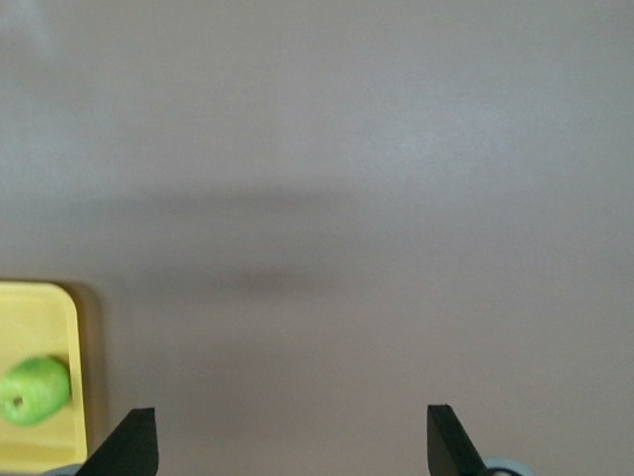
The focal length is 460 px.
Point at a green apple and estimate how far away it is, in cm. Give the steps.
Location: (36, 388)
Edge pixels: (16, 365), (50, 415)
Apparent size = √((50 − 16)² + (415 − 365)²) = 60 px
True size ≈ 7.5 cm
Distance = focal length × true size / apparent size = 460 × 7.5 / 60 = 57.5 cm
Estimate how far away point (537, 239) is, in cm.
54.7
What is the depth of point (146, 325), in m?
0.600
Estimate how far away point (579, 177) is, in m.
0.531
